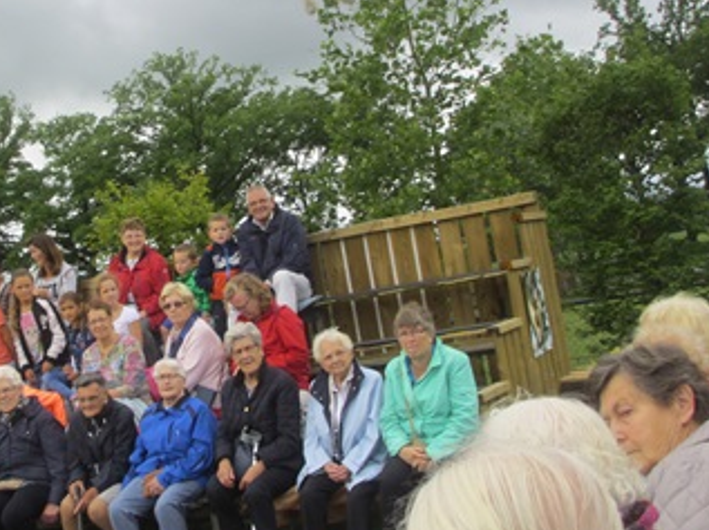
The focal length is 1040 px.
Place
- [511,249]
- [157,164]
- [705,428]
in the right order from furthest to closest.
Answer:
[157,164], [511,249], [705,428]

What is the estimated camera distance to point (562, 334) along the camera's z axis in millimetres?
7353

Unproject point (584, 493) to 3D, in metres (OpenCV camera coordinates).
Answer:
(0.27, 0.27, 1.32)

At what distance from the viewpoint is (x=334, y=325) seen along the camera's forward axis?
23.8 ft

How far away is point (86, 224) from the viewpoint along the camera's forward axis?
35999 millimetres

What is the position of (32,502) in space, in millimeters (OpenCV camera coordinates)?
(-1813, 1342, 5752)

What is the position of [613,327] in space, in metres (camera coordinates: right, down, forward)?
(2.15, 0.51, 9.22)

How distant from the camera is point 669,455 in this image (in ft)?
7.60

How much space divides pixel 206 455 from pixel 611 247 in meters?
4.77

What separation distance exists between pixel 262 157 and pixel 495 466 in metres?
37.3

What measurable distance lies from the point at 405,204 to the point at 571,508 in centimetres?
972

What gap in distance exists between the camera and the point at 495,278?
6781 millimetres

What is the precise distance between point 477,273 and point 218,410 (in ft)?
6.46

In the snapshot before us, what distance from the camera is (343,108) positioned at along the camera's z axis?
10.9 m

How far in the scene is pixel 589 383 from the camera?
2.69 metres

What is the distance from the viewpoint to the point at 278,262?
6681 millimetres

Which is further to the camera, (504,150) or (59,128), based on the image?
(59,128)

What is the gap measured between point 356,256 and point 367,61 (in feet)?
13.9

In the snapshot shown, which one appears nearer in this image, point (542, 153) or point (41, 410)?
point (41, 410)

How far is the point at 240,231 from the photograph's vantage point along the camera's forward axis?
6821 mm

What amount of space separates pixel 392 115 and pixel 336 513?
649 cm

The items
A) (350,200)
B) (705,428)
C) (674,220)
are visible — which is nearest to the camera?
(705,428)

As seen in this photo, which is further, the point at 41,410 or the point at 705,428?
the point at 41,410
